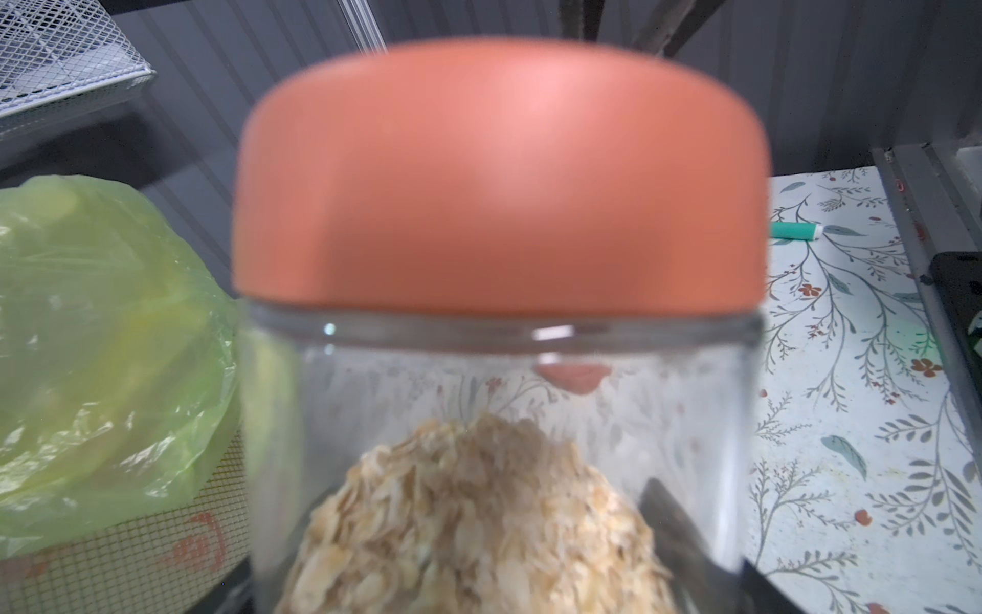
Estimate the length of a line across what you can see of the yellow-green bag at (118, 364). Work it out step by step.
Real span ≈ 16.0 cm
Opposite edges: (118, 183), (118, 522)
Apparent span = 522 − 183 = 339 px
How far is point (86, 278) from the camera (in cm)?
15.4
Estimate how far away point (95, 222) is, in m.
0.16
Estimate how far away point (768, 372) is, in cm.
28.1
